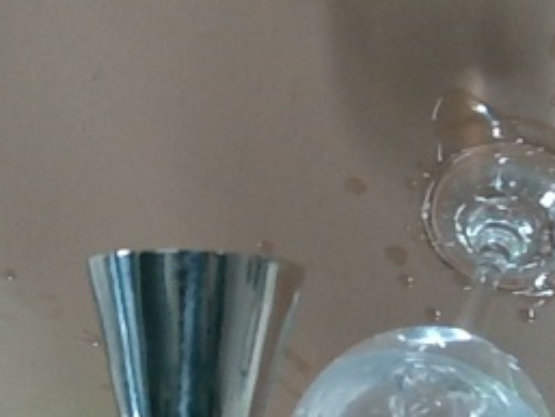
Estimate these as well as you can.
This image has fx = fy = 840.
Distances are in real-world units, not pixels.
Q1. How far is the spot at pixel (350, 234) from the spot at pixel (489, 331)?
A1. about 7.5 centimetres

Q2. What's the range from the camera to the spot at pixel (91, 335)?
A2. about 48.5 centimetres

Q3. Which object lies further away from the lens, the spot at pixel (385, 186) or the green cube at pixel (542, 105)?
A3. I can't see the green cube here.

